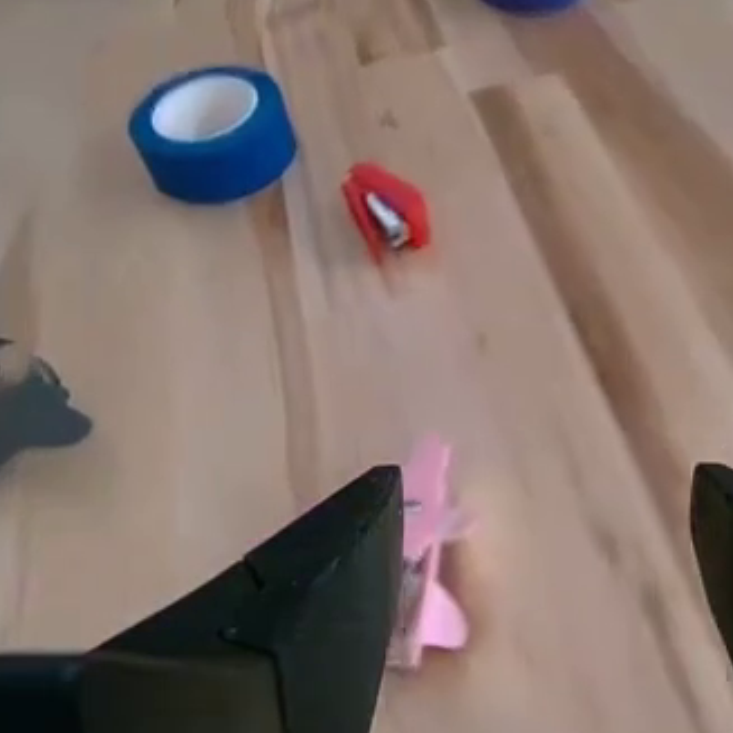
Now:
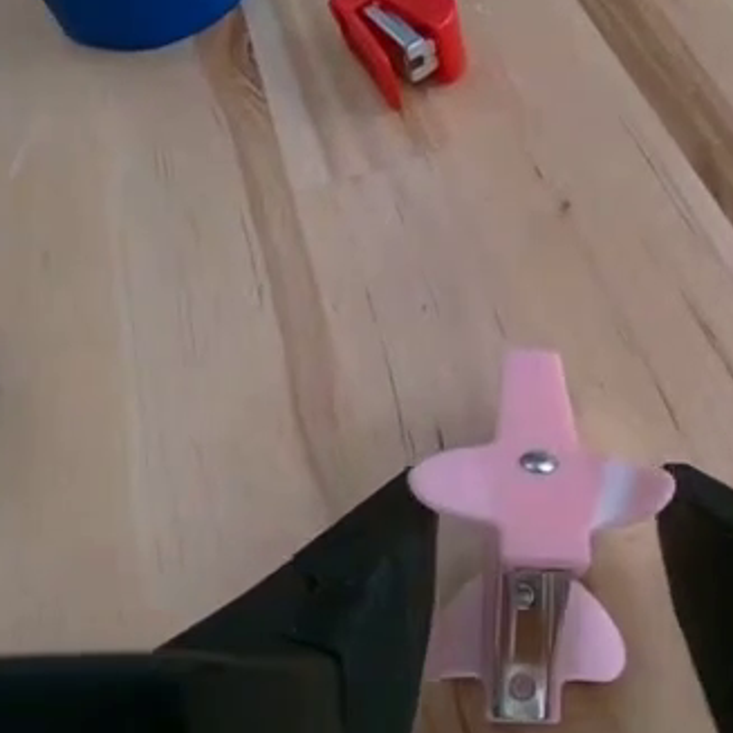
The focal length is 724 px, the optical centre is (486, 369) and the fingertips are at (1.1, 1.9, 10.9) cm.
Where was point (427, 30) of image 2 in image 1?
[404, 215]
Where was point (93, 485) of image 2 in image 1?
[156, 505]
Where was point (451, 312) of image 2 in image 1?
[397, 410]
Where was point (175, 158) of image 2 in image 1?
[226, 285]
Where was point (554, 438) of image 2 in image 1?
[432, 485]
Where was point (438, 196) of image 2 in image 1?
[399, 328]
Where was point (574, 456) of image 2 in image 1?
[439, 494]
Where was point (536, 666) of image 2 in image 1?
[413, 626]
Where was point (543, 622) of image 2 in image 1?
[417, 600]
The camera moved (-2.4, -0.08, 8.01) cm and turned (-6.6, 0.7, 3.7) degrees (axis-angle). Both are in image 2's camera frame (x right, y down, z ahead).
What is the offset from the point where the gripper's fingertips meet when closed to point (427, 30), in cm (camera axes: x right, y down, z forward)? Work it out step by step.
In image 1: (404, 215)
Lens distortion: small
Without the rotation = (404, 215) rotated by (6.6, -0.7, -3.7) degrees = (379, 131)
Disparity in y = 131 - 30 = 101 px
Pixels from centre = 131 - 369 = -238 px
Depth = (focal length × move down - pixels from centre × move ahead) / disparity = (724 × (-0.08) - (-238) × 8.01) / 101 = (-57.92 - (-1906.38)) / 101 = 1848.46 / 101 = 18.3 cm
Right of the camera = (x - centre x) × depth / focal length = (427 - 486) × 18.3 / 724 = -1.5 cm
Down from the camera = (y - centre y) × depth / focal length = (30 - 369) × 18.3 / 724 = -8.6 cm
From the fingertips = (right, down, depth) - fingertips = (-1.5, -8.6, 18.3) - (1.1, 1.9, 10.9) = (-2.6, -10.5, 7.4) cm
Between the fingers? no
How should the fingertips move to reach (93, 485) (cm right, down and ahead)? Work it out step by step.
In image 1: (156, 505)
Lens distortion: small
Without the rotation = (156, 505) rotated by (6.6, -0.7, -3.7) degrees = (158, 442)
Disparity in x = 158 - 93 = 65 px
Pixels from centre = 158 - 486 = -328 px
Depth = (focal length × move right - pixels from centre × move ahead) / disparity = (724 × (-2.4) - (-328) × 8.01) / 65 = (-1737.6 - (-2627.28)) / 65 = 889.68 / 65 = 13.7 cm
Right of the camera = (x - centre x) × depth / focal length = (93 - 486) × 13.7 / 724 = -7.4 cm
Down from the camera = (y - centre y) × depth / focal length = (485 - 369) × 13.7 / 724 = 2.2 cm
From the fingertips = (right, down, depth) - fingertips = (-7.4, 2.2, 13.7) - (1.1, 1.9, 10.9) = (-8.5, 0.3, 2.8) cm
Between the fingers? no
